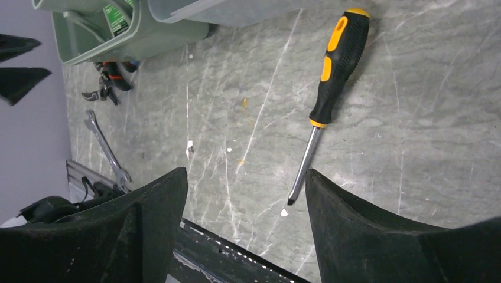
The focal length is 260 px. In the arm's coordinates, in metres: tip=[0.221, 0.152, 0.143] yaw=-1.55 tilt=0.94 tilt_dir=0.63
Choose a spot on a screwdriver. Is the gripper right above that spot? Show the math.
Screwdriver: pixel (348, 38)
Where the gripper would land: (334, 143)
Gap right in the picture ≈ 0.020 m
Gap up in the picture ≈ 0.092 m
Picture right, in the arm's axes = (cos(yaw), sin(yaw)) = (cos(-1.55), sin(-1.55)) = (0.021, -1.000)
Picture up, in the arm's axes = (-sin(yaw), cos(yaw)) = (1.000, 0.021)
Move = gap right * picture right + gap up * picture up = 0.020 * (0.021, -1.000) + 0.092 * (1.000, 0.021) = (0.092, -0.018) m
Goal = tip + move = (0.221, 0.152) + (0.092, -0.018) = (0.313, 0.134) m
Distance to move = sqrt(0.092^2 + (-0.018)^2) = 0.094 m
Lined up (within 0.02 m)? 0.094 >= 0.02, so no
